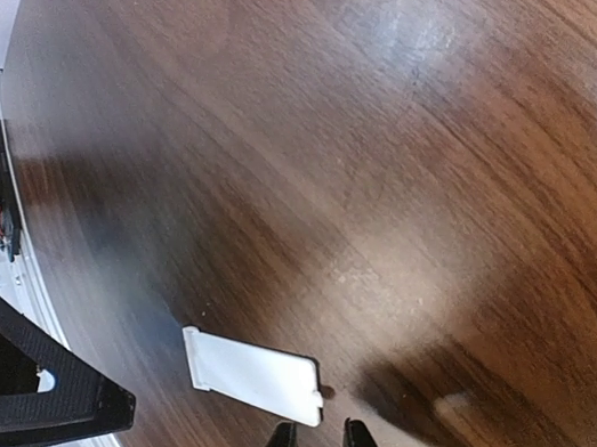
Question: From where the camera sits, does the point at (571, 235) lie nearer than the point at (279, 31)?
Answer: Yes.

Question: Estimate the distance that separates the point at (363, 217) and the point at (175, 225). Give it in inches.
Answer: 3.2 inches.

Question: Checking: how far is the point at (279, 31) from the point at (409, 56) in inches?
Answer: 1.7 inches.

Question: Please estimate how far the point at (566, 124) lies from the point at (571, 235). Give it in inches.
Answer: 0.9 inches.

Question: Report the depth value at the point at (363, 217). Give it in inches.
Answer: 3.7 inches.

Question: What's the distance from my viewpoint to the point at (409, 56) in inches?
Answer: 3.3 inches.

